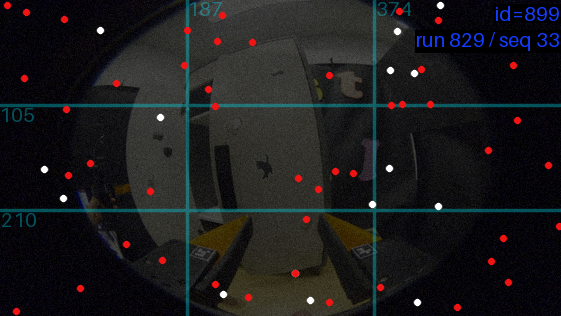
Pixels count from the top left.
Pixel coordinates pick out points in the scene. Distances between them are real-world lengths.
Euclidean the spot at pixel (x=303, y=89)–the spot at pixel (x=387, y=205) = 96.8 centimeters.
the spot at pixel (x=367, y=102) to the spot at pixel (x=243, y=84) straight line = 79.8 centimeters.
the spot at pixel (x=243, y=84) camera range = 32.6 centimeters.
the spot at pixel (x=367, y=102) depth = 71.5 centimeters.
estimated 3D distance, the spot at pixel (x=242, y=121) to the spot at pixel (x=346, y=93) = 77.8 centimeters.
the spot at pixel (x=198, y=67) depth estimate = 41.7 centimeters.
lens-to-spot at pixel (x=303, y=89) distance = 31.9 centimeters.
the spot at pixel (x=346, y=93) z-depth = 75.0 centimeters.
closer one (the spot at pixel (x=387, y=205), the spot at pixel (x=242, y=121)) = The spot at pixel (x=242, y=121).
